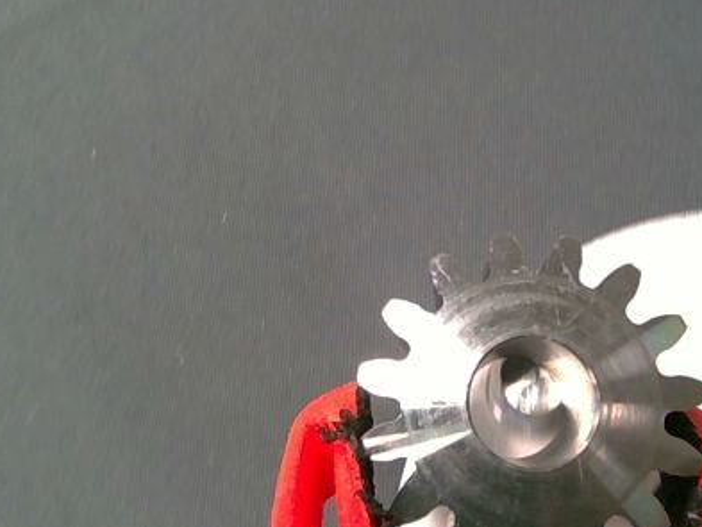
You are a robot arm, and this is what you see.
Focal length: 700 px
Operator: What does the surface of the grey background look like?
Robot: It is a mostly plain, matte grey with a few tiny pale specks.
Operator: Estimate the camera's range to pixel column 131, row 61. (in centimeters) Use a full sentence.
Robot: Pixel column 131, row 61 has a depth from the camera of 17.3 cm.
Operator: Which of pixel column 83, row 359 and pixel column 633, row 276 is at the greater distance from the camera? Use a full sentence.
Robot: Of pixel column 83, row 359 and pixel column 633, row 276, the one with the larger depth is pixel column 83, row 359.
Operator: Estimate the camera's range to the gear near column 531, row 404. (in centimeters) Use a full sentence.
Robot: The camera is separated from the gear near column 531, row 404 by 7.9 cm.
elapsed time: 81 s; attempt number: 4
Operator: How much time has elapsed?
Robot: 81 seconds
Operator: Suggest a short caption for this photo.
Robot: Metal gear held in a red gripper
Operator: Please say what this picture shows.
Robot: A shiny metal gear with a round hole in its centre sits between red gripper fingers above a grey surface, with part of a bright white shape behind it.
